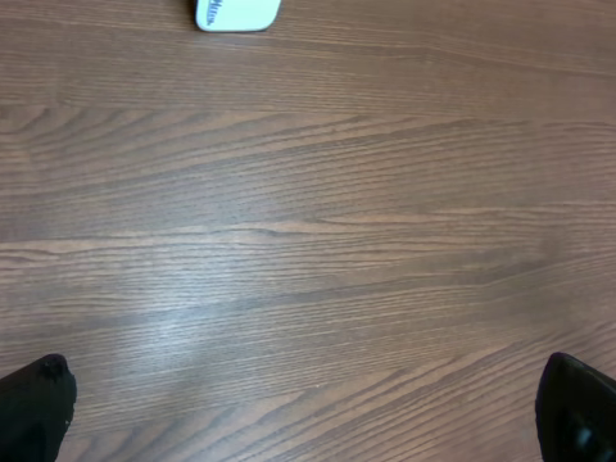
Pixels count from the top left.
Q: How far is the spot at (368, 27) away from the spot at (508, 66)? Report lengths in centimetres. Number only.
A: 23.0
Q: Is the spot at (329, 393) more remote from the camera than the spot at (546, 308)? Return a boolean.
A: false
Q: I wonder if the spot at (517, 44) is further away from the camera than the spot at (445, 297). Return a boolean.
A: true
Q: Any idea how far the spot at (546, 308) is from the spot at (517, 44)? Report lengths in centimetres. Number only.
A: 38.8
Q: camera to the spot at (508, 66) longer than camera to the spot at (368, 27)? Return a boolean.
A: true
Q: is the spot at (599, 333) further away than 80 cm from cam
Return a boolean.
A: false
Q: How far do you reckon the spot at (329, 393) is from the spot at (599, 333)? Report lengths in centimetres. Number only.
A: 39.2
